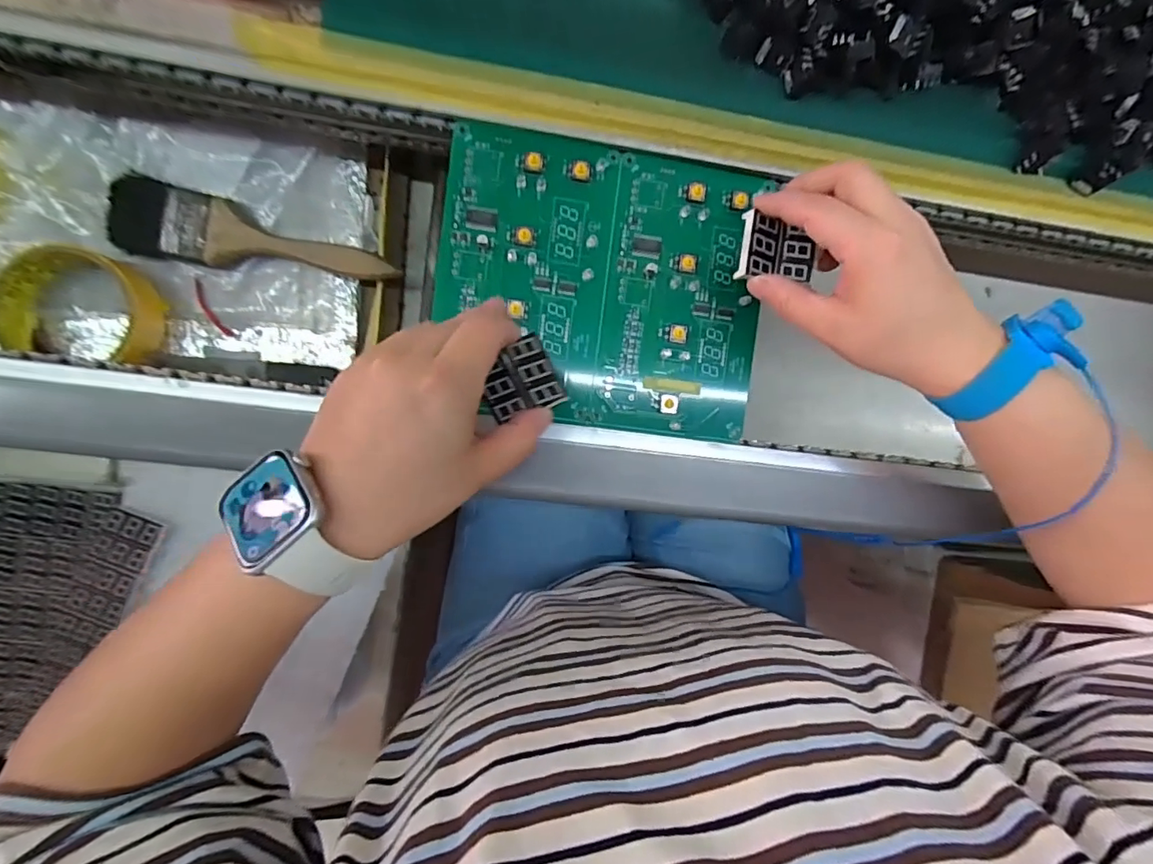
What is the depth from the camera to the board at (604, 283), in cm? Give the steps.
Edges: (436, 261), (758, 305)
Physical size across the line of sight ≈ 20.1 cm
Size in pixels = √((758 - 436)² + (305 - 261)²) = 325 px
Focal length ≈ 510 px
Distance from the camera = focal length × physical size / size in pixels = 510 × 20.1 / 325 = 31.5 cm
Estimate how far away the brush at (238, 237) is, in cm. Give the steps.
Edges: (106, 215), (400, 273)
Physical size across the line of sight ≈ 20.8 cm
Size in pixels = √((400 - 106)² + (273 - 215)²) = 300 px
Distance from the camera = focal length × physical size / size in pixels = 510 × 20.8 / 300 = 35.4 cm
